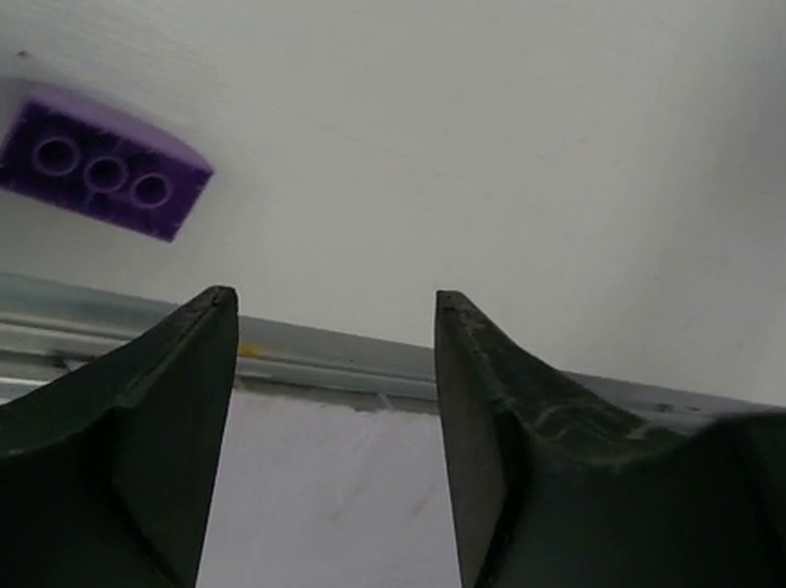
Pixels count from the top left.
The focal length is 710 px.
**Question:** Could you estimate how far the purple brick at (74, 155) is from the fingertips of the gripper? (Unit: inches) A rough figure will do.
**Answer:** approximately 4 in

